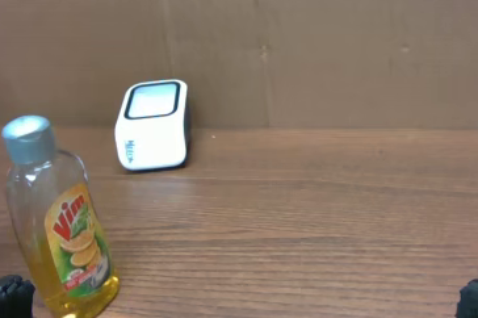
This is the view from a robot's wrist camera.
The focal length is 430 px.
| the bottle lateral side vs the fingertips | Left |
| the bottle forward separation from the gripper tips along the tool axis | 17.9 cm |
